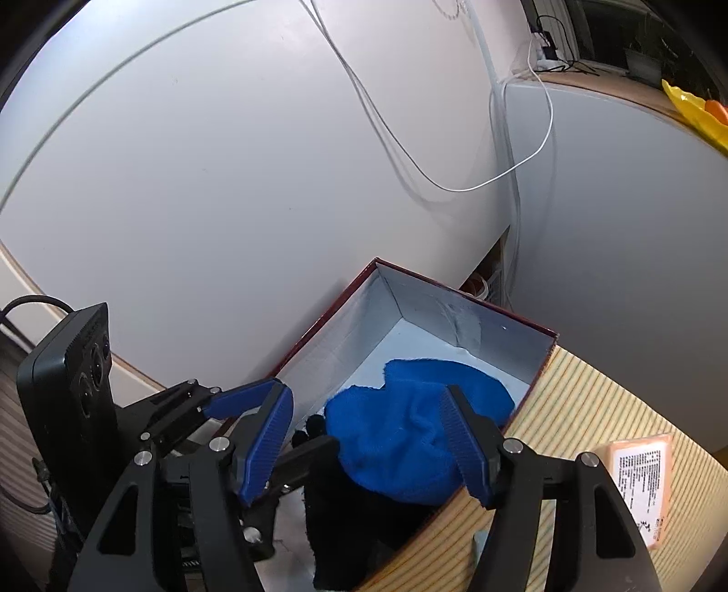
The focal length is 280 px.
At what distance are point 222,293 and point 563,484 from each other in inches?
10.27

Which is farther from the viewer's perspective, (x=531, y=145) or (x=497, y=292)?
(x=497, y=292)

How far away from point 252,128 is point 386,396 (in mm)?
241

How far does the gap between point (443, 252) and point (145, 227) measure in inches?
15.39

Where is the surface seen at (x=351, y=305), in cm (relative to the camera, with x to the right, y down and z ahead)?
(-1.5, -1.1, 28.0)

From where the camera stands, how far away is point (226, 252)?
0.212m

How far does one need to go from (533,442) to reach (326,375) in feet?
0.735

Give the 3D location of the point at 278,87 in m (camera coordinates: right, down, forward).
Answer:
(-0.073, -0.190, 0.166)

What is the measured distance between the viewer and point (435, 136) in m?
0.300

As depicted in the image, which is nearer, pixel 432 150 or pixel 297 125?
pixel 297 125

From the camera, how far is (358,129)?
234mm

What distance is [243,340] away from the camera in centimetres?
26.0

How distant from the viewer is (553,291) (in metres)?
0.584

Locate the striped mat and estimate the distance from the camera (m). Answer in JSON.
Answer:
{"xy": [592, 410], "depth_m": 0.200}

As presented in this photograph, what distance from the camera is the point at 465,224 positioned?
42.9 cm

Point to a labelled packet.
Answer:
(642, 487)

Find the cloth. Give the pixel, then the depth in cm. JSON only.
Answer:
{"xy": [410, 433], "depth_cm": 18.2}

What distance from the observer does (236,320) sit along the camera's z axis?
0.246 meters

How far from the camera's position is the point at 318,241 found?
0.886 ft

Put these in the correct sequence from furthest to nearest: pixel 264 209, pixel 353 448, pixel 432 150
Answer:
pixel 432 150
pixel 264 209
pixel 353 448
